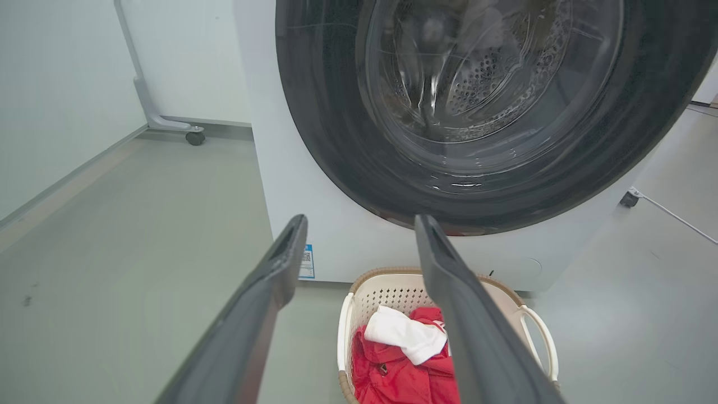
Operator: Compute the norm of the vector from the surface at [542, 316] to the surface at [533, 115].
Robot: 495 mm.
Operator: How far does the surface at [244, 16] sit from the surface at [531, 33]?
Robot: 354 mm.
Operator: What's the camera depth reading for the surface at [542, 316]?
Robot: 645 mm.
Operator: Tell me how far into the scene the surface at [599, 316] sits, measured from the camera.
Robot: 663 mm.
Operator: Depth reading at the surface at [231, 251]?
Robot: 704 mm.
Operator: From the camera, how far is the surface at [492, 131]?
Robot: 419 mm.
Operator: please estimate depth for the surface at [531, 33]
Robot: 333 mm.
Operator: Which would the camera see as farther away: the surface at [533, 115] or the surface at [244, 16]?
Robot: The surface at [533, 115].
